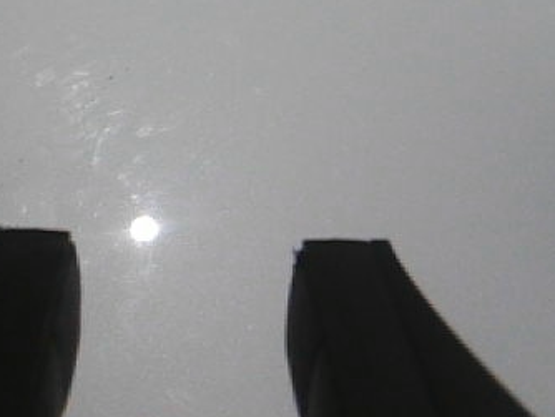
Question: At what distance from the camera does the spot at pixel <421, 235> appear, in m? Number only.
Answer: 0.400

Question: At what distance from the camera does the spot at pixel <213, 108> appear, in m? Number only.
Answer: 0.435

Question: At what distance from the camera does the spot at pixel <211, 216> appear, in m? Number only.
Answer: 0.400

